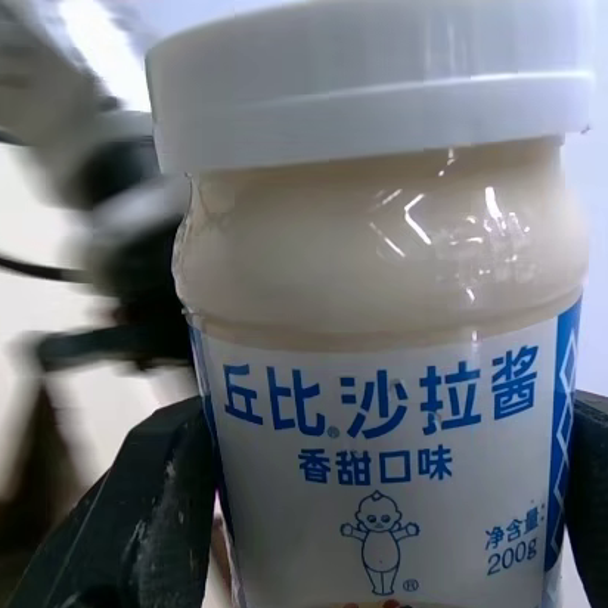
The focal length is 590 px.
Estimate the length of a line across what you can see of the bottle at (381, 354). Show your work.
True size ≈ 4.8 cm
Endpoints: (195, 354), (574, 354)
Size in the image = 574 - 195 = 379 px
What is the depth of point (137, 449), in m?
0.079
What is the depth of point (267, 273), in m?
0.065
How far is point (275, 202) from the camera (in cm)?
6.4
